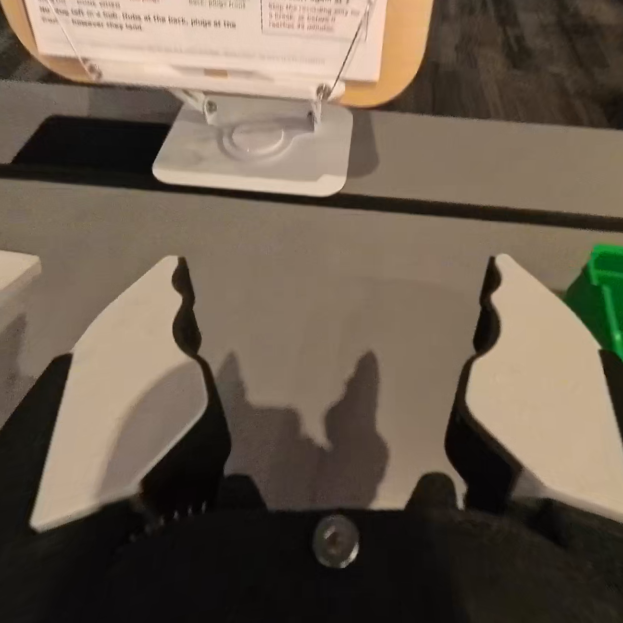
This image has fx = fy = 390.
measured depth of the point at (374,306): 14.3 inches
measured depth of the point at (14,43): 75.4 inches
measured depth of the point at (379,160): 17.7 inches
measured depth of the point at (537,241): 15.2 inches
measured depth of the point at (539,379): 3.0 inches
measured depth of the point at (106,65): 12.3 inches
